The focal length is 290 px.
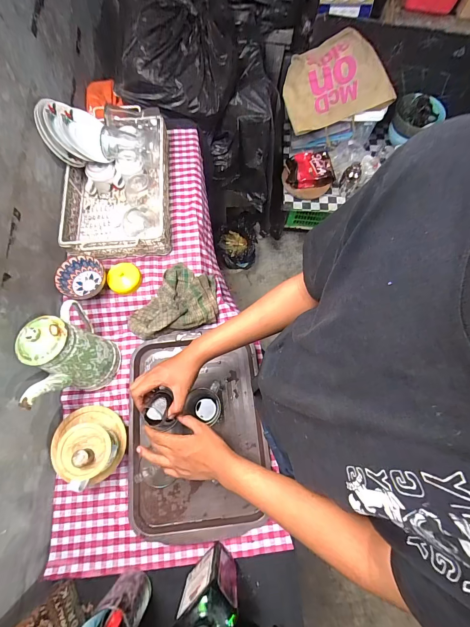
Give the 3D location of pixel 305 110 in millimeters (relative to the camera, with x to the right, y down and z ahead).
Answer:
(284, -820, 1176)

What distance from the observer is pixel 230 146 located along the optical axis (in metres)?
1.05

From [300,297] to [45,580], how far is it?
2.364 feet

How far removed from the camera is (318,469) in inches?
13.58

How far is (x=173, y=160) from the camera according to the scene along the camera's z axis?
88.2cm

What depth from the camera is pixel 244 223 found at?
1.53 m

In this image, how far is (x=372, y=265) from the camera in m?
0.26

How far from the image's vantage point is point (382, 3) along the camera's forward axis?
1.20 meters

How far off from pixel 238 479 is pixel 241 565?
0.986ft

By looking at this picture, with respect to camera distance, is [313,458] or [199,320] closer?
[313,458]

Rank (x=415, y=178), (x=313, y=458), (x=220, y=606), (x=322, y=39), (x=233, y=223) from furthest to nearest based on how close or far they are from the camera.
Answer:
1. (x=233, y=223)
2. (x=322, y=39)
3. (x=220, y=606)
4. (x=313, y=458)
5. (x=415, y=178)

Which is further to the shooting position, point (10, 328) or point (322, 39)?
point (322, 39)

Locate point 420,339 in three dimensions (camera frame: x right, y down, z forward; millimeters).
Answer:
(133, 19, 209)

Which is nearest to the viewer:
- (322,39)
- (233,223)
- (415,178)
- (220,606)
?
(415,178)

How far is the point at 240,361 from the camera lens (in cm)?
72.0

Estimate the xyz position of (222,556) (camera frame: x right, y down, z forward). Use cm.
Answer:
(-2.5, 50.0, 59.9)

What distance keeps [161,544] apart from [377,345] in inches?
25.36

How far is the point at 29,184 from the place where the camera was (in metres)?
0.66

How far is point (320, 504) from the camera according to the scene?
0.38 metres

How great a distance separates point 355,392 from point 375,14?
5.485 ft

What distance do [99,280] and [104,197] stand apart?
27.4 cm

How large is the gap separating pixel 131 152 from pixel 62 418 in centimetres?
70.9

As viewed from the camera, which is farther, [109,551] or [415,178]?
[109,551]
